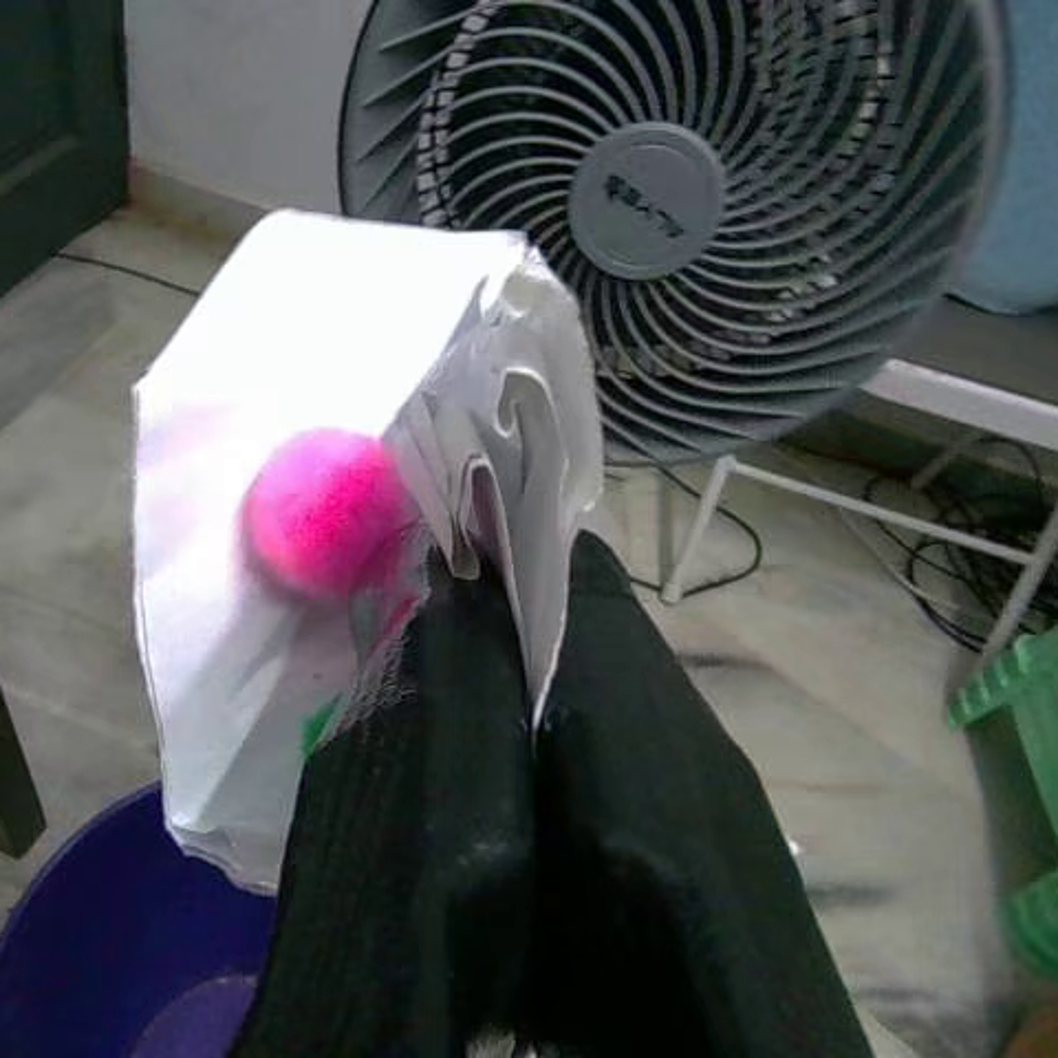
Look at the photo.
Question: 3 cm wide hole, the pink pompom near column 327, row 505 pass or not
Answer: yes

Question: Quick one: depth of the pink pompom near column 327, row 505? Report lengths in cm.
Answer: 11.1 cm

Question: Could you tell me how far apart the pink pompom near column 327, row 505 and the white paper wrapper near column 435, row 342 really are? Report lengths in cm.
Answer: 2.9 cm

